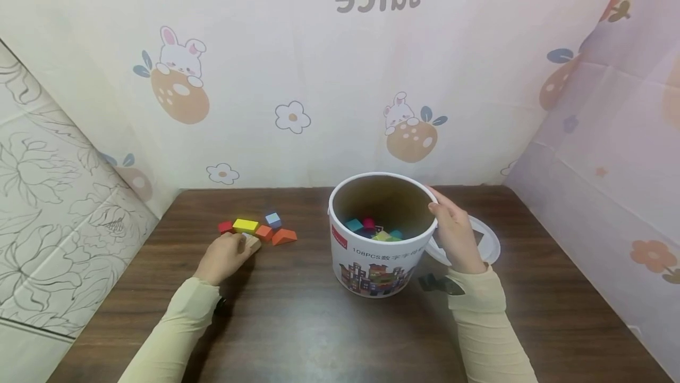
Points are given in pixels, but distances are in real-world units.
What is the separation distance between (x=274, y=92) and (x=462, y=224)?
56.3 centimetres

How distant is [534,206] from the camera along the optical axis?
2.093 ft

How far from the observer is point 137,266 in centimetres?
56.4

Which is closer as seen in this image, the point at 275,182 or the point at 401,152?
the point at 401,152

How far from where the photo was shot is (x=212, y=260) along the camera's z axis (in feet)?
1.455

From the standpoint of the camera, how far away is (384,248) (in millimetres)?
354

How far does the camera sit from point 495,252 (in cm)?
55.8

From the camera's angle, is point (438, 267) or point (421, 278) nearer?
point (421, 278)

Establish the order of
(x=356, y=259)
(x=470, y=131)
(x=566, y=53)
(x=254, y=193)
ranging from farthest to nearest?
(x=254, y=193), (x=470, y=131), (x=566, y=53), (x=356, y=259)

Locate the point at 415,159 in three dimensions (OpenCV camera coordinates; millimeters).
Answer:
(229, -100, 676)

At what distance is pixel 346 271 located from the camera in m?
0.457

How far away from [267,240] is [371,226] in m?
0.249

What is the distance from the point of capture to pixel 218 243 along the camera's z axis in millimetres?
478

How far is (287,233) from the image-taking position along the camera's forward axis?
23.67 inches

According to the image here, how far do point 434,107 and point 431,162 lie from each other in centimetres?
16.7

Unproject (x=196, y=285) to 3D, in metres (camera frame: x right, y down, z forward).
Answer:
(-0.218, 0.167, 0.400)

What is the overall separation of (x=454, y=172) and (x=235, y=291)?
0.645 m

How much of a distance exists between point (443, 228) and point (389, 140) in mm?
359

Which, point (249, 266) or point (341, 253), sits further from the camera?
point (249, 266)

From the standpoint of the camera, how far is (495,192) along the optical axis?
0.734 metres

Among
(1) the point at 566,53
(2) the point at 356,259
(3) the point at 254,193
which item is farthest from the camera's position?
(3) the point at 254,193

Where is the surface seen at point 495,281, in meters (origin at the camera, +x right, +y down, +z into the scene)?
(0.230, 0.138, 0.346)

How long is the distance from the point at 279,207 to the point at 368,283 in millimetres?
339
